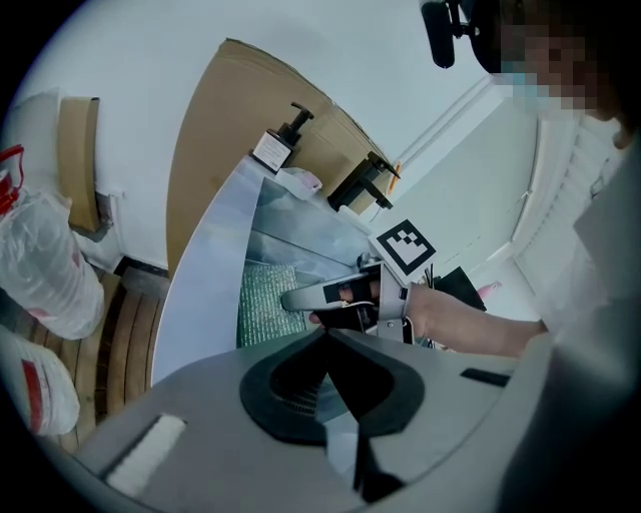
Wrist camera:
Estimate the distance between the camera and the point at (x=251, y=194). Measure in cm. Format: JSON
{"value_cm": 19.2}
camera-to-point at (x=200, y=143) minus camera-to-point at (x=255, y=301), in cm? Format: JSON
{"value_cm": 9.9}
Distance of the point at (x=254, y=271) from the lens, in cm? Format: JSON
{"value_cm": 18.7}
